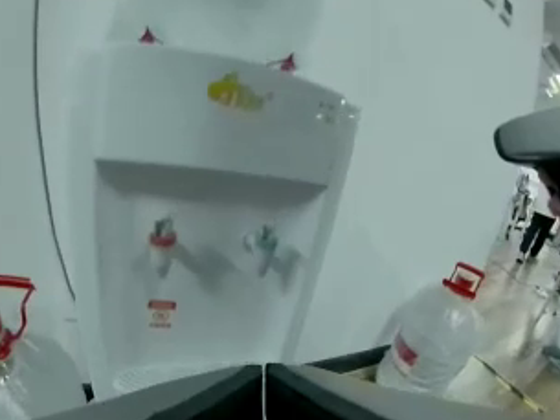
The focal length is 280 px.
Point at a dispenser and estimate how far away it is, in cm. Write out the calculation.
Location: (212, 232)
Opposite edges: (83, 219), (329, 230)
Size in the image = √((329 − 83)² + (230 − 219)²) = 246 px
Actual size ≈ 27.1 cm
Depth = focal length × actual size ÷ size in the image = 280 × 27.1 ÷ 246 = 30.8 cm
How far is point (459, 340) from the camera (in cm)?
70.8
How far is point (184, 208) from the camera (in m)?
0.279
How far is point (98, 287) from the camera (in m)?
0.268
